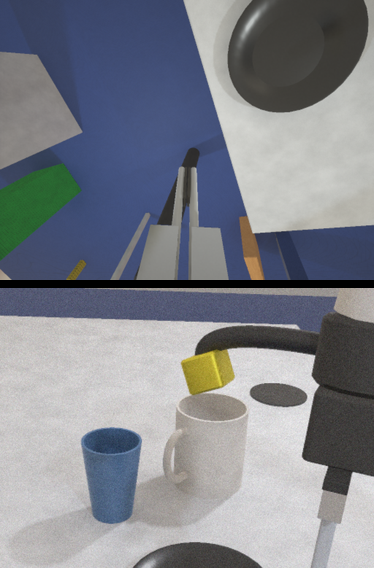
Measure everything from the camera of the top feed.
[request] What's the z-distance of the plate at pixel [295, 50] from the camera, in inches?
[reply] It's roughly 7.9 inches from the lens.
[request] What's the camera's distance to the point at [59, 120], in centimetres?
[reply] 114.0 centimetres, roughly.
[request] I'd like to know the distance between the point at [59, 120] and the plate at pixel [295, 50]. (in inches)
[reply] About 54.5 inches apart.
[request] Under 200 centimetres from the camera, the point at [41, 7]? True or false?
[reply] true
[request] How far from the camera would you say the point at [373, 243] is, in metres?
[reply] Close to 1.180 metres.
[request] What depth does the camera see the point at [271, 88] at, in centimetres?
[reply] 21.9 centimetres or so.
